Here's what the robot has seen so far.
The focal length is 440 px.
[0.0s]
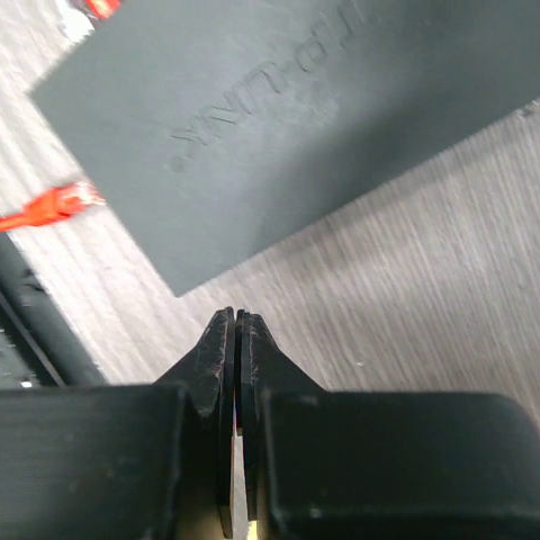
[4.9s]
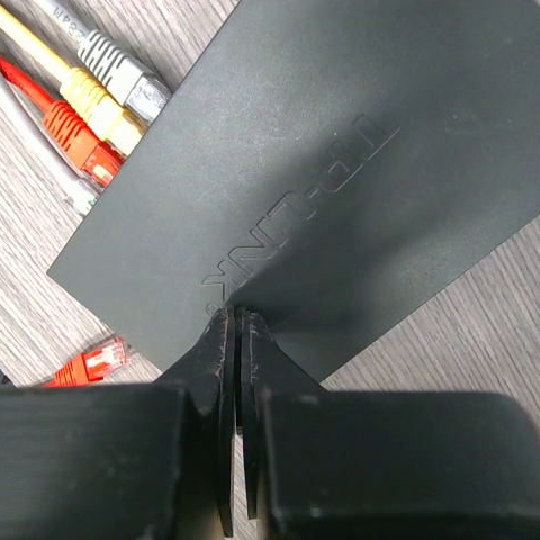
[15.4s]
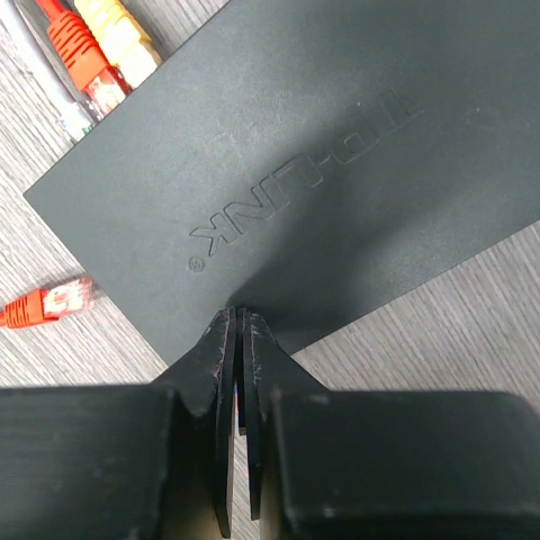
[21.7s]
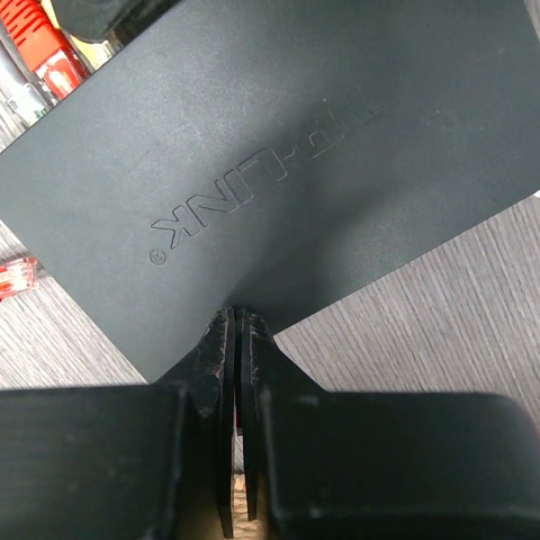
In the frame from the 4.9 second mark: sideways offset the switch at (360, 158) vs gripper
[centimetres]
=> 3.5 centimeters to the right
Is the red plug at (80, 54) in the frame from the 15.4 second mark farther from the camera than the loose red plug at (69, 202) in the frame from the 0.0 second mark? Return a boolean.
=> false
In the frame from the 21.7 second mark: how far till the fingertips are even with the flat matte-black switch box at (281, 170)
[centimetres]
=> roughly 2.6 centimeters
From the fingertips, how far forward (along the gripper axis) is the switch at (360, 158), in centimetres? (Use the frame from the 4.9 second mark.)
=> roughly 2.5 centimeters
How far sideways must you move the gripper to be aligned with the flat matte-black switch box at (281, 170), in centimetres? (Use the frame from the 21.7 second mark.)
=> 1.2 centimeters to the right
